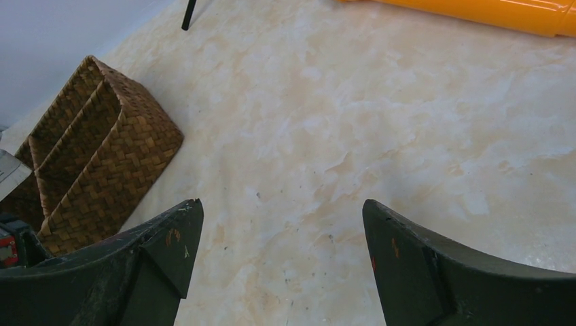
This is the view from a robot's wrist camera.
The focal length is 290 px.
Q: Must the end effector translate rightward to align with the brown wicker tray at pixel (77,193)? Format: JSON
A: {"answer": false}
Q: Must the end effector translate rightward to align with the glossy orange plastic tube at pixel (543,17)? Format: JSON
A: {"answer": true}
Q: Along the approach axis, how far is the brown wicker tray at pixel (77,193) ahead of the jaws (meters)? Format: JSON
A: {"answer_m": 0.098}
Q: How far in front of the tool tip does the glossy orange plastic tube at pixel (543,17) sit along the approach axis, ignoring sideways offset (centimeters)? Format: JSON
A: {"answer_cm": 11.8}
